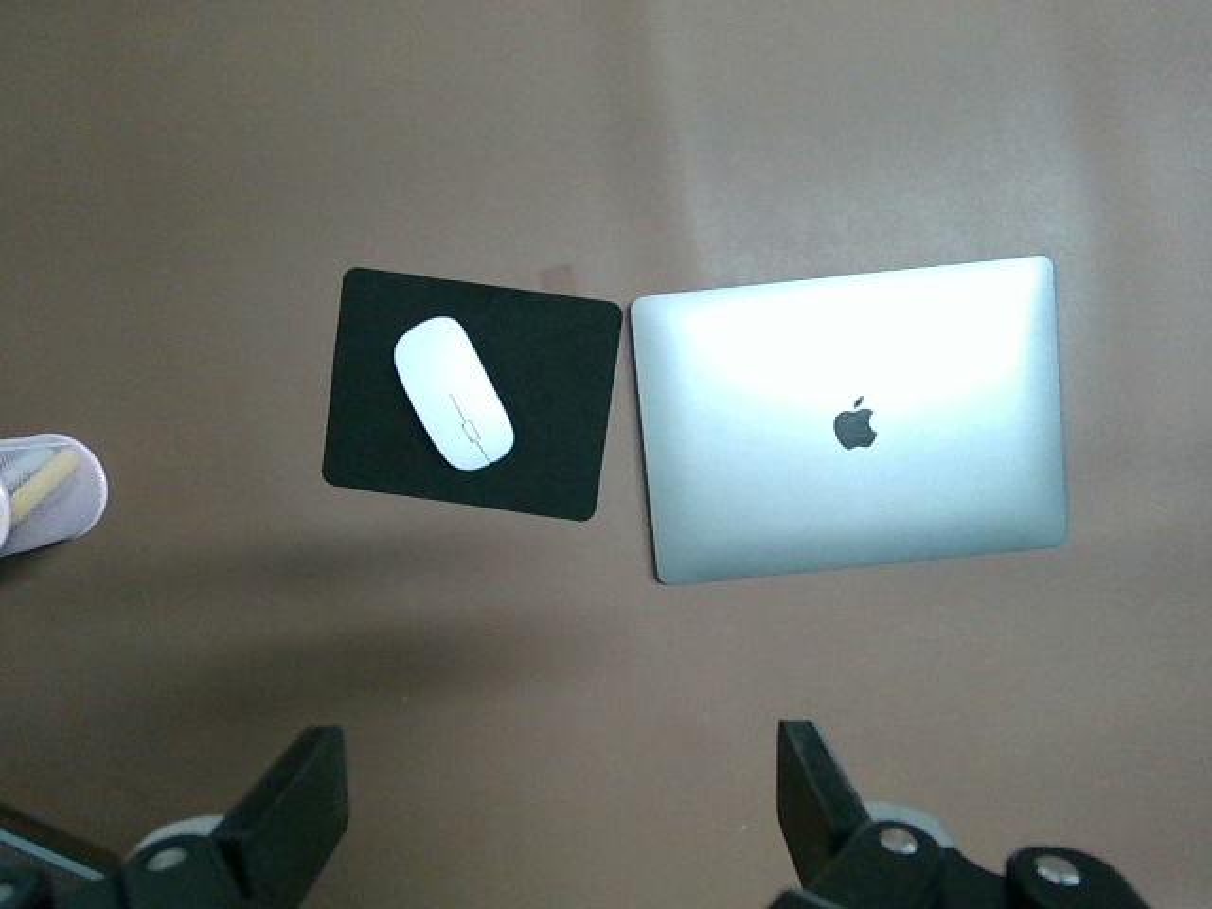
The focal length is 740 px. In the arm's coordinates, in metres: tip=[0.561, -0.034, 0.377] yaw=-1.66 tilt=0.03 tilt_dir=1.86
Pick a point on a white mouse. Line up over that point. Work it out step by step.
White mouse: pixel (447, 387)
Where the gripper would land: (615, 494)
Error right in the image ≈ -0.117 m
Error up in the image ≈ 0.081 m
Image right, in the arm's axes = (cos(yaw), sin(yaw)) = (cos(-1.66), sin(-1.66)) = (-0.089, -0.996)
Image up, in the arm's axes = (-sin(yaw), cos(yaw)) = (0.996, -0.089)
Move = error right × image right + error up × image up = -0.117 × (-0.089, -0.996) + 0.081 × (0.996, -0.089) = (0.091, 0.109) m
Goal = tip + move = (0.561, -0.034) + (0.091, 0.109) = (0.652, 0.075) m
Length of the move = √(0.091² + 0.109²) = 0.142 m
Lined up before moving (within 0.02 m)? 0.142 ≥ 0.02, so no
